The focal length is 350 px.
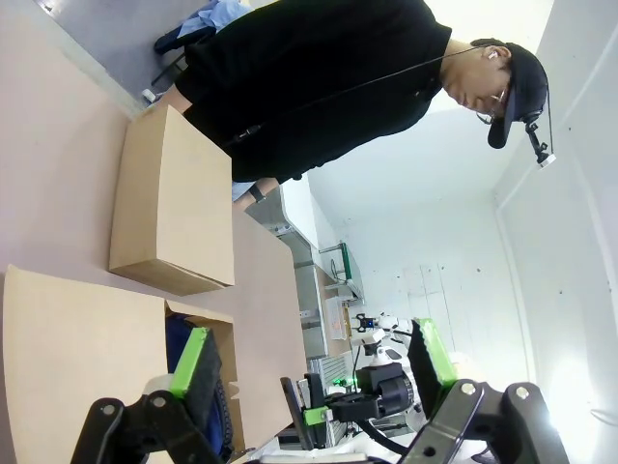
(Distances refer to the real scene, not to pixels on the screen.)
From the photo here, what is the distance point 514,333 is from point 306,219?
2.61m

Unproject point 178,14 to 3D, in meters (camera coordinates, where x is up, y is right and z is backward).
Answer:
(1.607, -0.947, -2.057)

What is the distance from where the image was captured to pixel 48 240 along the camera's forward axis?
31.4cm

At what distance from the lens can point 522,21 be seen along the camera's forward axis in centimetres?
194.4

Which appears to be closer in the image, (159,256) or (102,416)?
(102,416)

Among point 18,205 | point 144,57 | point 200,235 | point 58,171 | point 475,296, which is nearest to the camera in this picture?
point 18,205

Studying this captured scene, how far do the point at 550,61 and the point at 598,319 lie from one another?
2.07m

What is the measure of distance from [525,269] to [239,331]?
3.29m

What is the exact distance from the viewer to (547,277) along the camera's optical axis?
2666 millimetres

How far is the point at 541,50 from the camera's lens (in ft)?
7.15

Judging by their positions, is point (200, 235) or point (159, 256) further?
point (200, 235)

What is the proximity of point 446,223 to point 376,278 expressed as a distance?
0.98 meters

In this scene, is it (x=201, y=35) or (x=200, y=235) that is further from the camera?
(x=201, y=35)

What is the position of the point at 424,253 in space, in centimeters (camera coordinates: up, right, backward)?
(-17.2, 120.1, -351.4)

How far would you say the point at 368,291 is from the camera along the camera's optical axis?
3.51 metres

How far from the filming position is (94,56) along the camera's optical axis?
1.29 m

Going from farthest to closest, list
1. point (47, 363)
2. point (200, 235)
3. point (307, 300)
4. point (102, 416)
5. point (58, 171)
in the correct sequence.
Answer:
point (307, 300) → point (200, 235) → point (58, 171) → point (47, 363) → point (102, 416)

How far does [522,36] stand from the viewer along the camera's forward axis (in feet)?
6.77

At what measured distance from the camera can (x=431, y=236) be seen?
11.699 feet

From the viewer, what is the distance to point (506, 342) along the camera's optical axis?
300.0 cm

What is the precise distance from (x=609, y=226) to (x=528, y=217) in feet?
3.73

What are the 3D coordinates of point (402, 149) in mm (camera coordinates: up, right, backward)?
(769, 816, -2933)

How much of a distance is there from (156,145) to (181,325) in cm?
24.3
